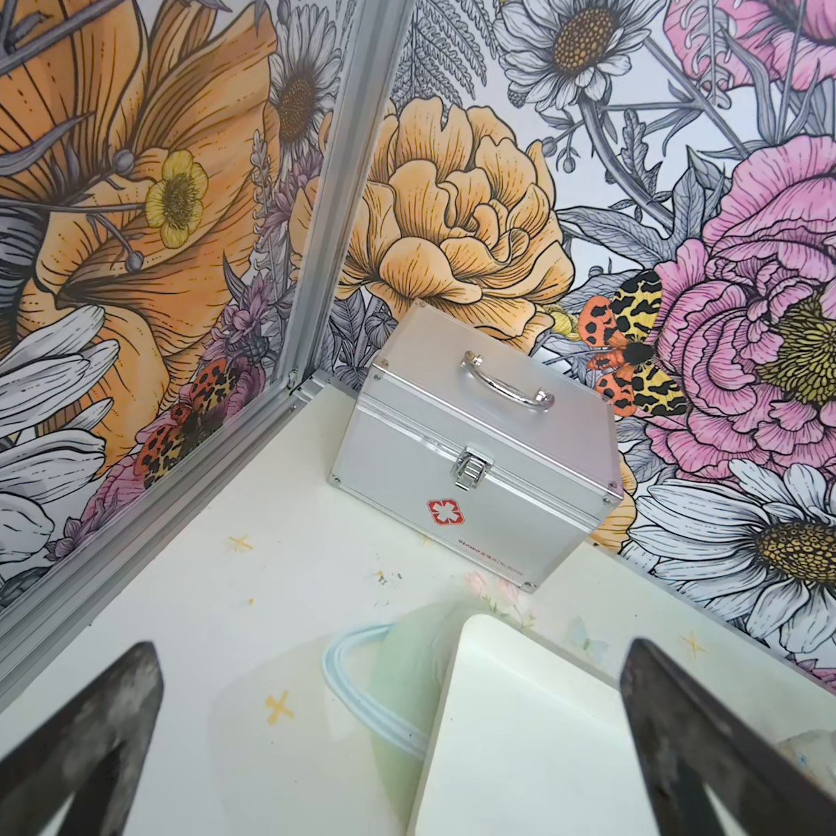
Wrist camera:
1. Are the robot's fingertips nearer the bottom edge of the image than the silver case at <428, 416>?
Yes.
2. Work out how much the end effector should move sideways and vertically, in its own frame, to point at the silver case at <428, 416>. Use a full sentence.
It's 2.7 centimetres to the right and 11.6 centimetres down in the gripper's frame.
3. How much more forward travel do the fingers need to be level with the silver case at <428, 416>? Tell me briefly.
Approx. 31.9 centimetres.
